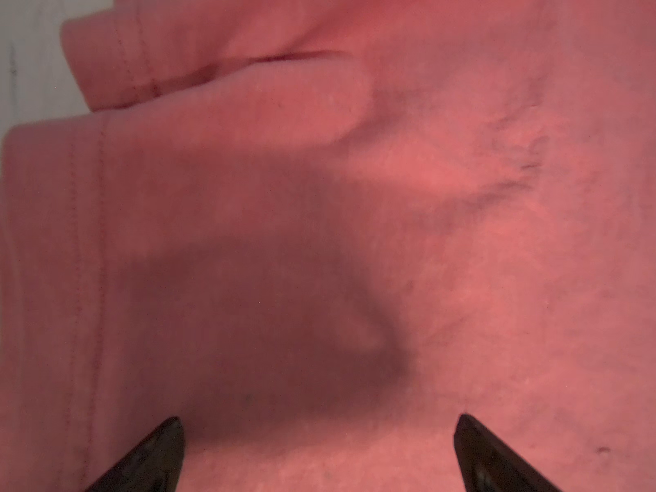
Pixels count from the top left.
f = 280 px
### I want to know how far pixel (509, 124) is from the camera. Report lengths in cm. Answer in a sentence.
The distance between the lens and pixel (509, 124) is 13.7 cm.

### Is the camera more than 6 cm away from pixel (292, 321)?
yes

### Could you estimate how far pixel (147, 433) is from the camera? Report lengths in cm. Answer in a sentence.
Pixel (147, 433) appears at a camera distance of 8.9 cm.

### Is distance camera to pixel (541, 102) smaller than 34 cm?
yes

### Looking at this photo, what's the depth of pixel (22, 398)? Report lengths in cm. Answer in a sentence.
The distance between the lens and pixel (22, 398) is 8.1 cm.

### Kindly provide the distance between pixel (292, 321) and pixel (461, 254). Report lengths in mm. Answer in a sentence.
Taking depth into account, pixel (292, 321) and pixel (461, 254) are 79 mm apart.

